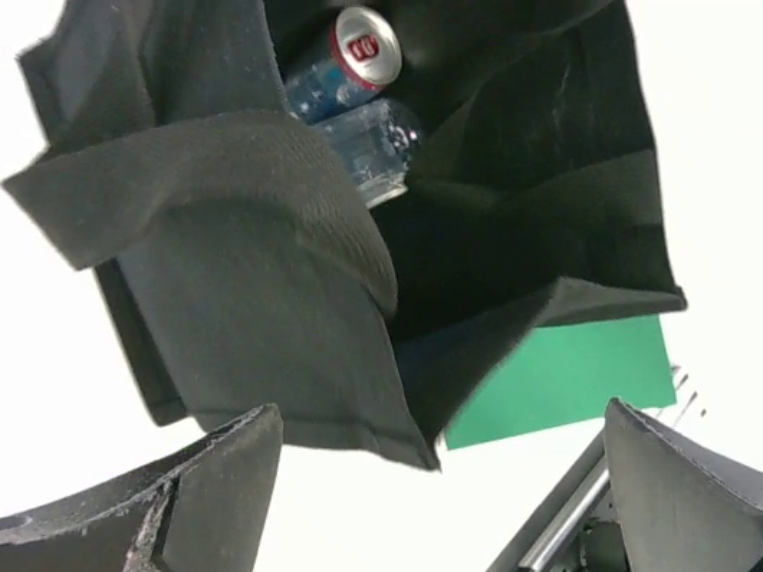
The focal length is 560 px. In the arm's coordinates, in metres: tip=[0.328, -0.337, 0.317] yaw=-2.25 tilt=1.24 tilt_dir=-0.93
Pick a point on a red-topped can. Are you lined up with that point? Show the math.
Red-topped can: at (364, 40)
Going straight down, the gripper lands at: (190, 475)
Offset right in the picture: about 0.045 m
Offset up in the picture: about 0.273 m
Picture right, in the arm's axes = (cos(yaw), sin(yaw)) = (cos(-2.25), sin(-2.25)) = (-0.628, -0.778)
Picture up, in the arm's axes = (-sin(yaw), cos(yaw)) = (0.778, -0.628)
Move = offset right * picture right + offset up * picture up = 0.045 * (-0.628, -0.778) + 0.273 * (0.778, -0.628) = (0.184, -0.206) m
New position = tip + move = (0.328, -0.337) + (0.184, -0.206) = (0.512, -0.543) m
Length of the move = sqrt(0.184^2 + (-0.206)^2) = 0.276 m
Lined up (within 0.02 m)? 0.276 >= 0.02, so no
